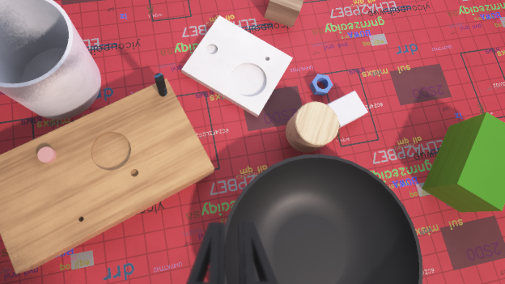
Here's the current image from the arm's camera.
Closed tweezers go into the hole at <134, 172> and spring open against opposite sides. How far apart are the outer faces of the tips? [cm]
0.6 centimetres
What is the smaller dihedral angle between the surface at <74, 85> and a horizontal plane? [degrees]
89 degrees
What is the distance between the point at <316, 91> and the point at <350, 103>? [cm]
3.7 centimetres
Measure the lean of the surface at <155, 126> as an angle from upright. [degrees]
90 degrees
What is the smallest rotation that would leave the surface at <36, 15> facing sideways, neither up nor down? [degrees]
1 degree
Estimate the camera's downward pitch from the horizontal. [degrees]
75 degrees
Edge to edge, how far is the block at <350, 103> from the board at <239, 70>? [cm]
5.2 centimetres
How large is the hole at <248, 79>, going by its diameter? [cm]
3.7 centimetres
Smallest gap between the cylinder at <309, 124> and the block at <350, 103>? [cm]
0.6 centimetres
